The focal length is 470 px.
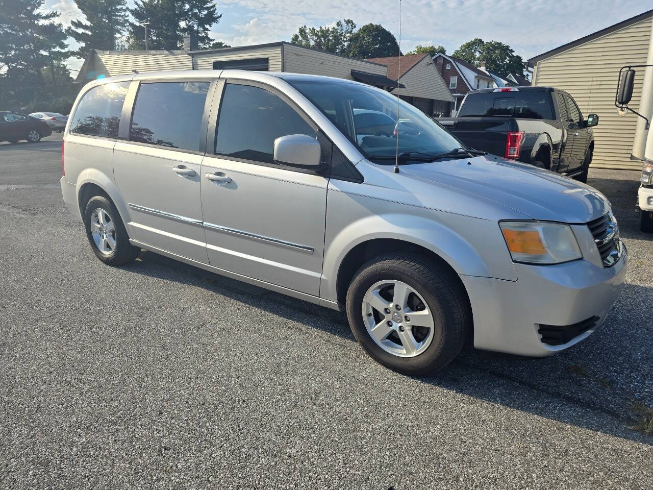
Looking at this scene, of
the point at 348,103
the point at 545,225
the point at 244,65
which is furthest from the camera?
the point at 244,65

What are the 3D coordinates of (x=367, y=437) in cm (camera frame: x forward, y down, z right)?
(239, 98, 21)

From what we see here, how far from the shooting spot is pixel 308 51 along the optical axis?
21.6m

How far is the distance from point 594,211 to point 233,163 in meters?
2.48

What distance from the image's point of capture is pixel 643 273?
4758 millimetres

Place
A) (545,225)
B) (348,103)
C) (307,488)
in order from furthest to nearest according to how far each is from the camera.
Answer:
(348,103) → (545,225) → (307,488)

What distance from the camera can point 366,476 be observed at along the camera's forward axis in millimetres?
2135

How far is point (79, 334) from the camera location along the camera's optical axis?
349 cm

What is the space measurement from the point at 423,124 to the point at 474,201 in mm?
1520

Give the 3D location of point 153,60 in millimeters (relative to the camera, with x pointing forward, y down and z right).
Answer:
(29156, -11458, -10791)

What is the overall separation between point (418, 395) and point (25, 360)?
2591mm

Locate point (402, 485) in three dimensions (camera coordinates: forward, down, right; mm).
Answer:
(2084, 1071, 337)

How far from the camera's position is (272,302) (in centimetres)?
408

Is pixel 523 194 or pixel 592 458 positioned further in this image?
pixel 523 194

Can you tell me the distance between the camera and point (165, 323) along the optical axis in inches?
144

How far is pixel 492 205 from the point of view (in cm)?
258

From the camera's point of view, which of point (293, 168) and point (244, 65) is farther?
point (244, 65)

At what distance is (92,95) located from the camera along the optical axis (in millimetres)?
4953

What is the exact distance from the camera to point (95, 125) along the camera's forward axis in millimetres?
4812

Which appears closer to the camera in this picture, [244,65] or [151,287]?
[151,287]

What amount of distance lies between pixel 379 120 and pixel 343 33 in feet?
248

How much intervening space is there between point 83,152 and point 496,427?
4.60 m

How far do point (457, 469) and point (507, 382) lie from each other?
911 millimetres
